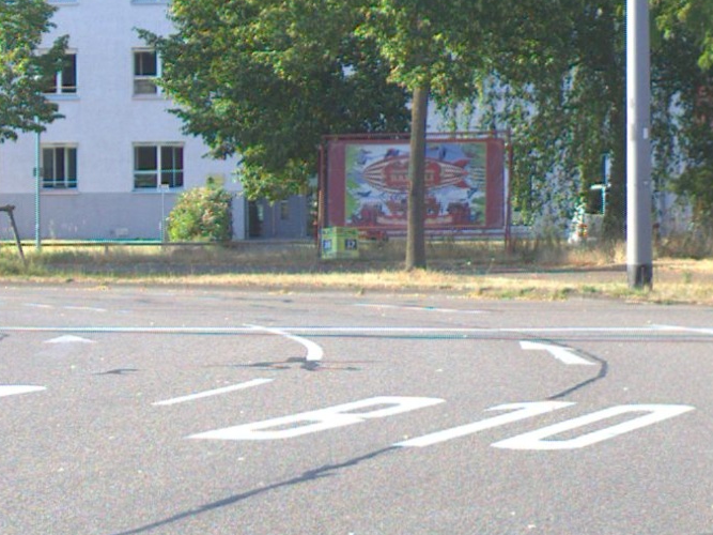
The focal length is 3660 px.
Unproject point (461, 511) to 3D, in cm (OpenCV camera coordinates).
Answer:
(45, 106, 1602)

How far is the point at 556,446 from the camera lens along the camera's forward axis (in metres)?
19.8

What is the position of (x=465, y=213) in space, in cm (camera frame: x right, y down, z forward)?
(205, -100, 6864)

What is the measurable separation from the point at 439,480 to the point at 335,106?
5188 cm

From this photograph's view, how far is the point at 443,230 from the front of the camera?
57.0 metres

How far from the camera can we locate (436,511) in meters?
16.0

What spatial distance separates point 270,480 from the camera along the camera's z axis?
1756 cm

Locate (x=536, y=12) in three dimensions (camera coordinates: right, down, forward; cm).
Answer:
(265, -373, 5393)

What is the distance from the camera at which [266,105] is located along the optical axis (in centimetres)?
7033

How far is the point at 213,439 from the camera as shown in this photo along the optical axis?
790 inches

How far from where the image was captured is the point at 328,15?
190 feet

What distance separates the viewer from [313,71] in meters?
68.8

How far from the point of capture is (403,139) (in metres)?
69.2
